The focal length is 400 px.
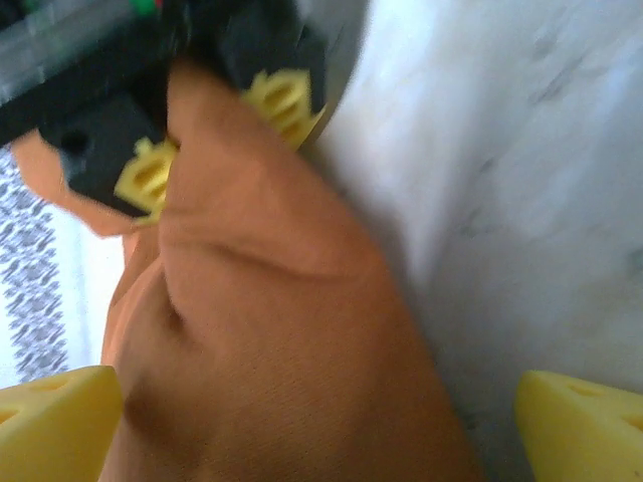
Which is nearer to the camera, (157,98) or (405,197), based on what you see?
(157,98)

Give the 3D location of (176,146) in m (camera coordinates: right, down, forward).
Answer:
(-0.034, -0.024, 0.096)

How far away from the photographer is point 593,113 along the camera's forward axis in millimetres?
82

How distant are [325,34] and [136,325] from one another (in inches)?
4.52

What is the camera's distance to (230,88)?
0.306ft

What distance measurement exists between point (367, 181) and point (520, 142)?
0.051 metres

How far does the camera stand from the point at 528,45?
0.090 m

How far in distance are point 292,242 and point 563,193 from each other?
63mm

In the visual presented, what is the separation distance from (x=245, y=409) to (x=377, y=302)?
0.133ft

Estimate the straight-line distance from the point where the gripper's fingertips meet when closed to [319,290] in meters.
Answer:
0.023

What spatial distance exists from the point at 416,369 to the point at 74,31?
0.336 feet

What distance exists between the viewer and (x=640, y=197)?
78 mm

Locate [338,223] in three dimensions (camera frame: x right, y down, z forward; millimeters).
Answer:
(6, -5, 101)

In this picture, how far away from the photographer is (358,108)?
0.133m

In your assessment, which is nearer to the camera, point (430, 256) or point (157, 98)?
point (157, 98)

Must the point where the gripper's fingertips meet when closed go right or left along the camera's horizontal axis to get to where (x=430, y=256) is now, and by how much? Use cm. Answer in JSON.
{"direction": "right", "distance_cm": 3.4}

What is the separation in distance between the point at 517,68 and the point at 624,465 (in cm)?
8.2

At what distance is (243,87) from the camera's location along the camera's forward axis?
9.2 centimetres

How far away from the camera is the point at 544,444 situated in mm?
83

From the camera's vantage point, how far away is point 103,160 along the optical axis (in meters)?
0.087

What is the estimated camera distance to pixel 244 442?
0.087 meters

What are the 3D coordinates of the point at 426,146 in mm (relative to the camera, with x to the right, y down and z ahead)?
(32, -29, 115)

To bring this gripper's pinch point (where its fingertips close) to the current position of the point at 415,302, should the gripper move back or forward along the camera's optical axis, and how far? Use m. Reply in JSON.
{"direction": "forward", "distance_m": 0.031}

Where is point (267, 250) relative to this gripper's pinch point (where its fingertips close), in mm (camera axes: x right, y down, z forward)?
(-12, -33, 5)
